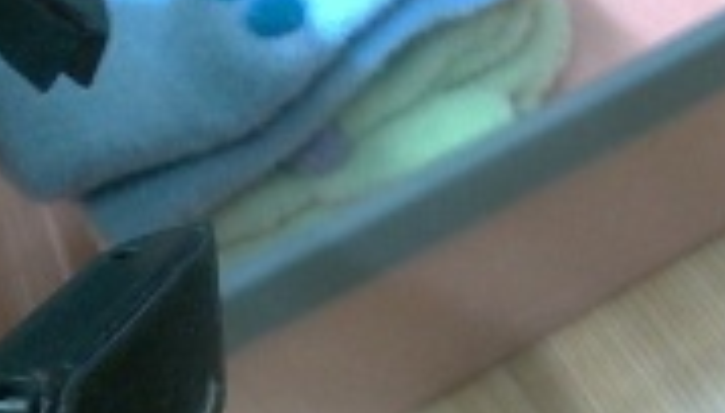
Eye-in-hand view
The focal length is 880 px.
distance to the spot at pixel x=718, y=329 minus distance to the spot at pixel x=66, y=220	-5.9 centimetres
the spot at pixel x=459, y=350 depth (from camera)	18.8 centimetres
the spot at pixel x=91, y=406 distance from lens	6.7 centimetres
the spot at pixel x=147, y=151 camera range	17.2 centimetres
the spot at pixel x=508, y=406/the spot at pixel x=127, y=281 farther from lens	The spot at pixel x=508, y=406
